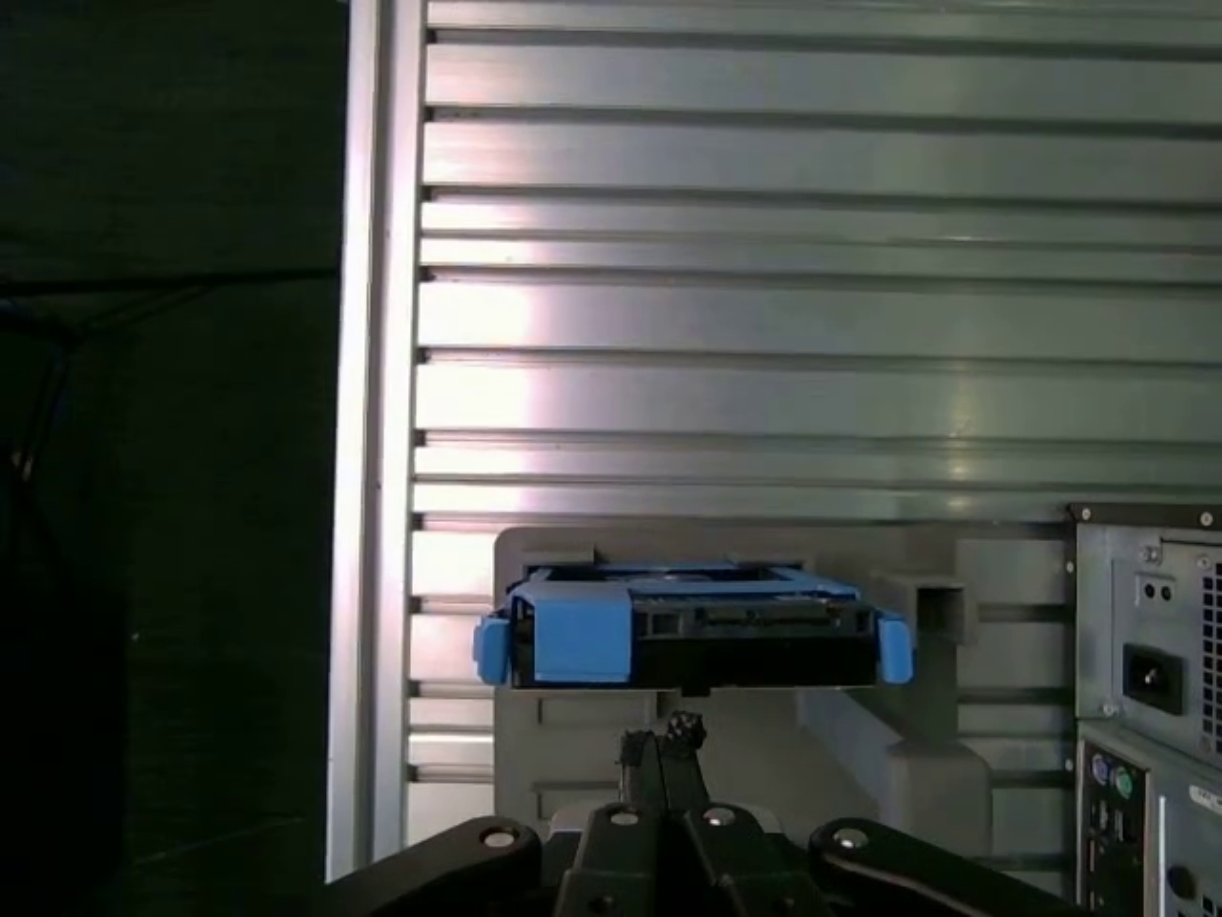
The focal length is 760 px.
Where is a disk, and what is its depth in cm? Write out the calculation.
Location: (745, 623)
Edge pixels: (507, 626), (910, 631)
Span in pixels = sqrt((910 - 507)**2 + (631 - 626)**2) = 403 px
True span ~ 10.7 cm
Depth = focal length * true span / span in pixels = 760 * 10.7 / 403 = 20.2 cm
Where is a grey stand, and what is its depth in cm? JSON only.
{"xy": [898, 767], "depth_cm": 21.7}
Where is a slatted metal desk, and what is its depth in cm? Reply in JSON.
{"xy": [764, 287], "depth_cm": 36.6}
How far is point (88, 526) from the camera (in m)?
1.16
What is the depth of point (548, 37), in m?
0.37
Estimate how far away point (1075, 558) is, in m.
0.36
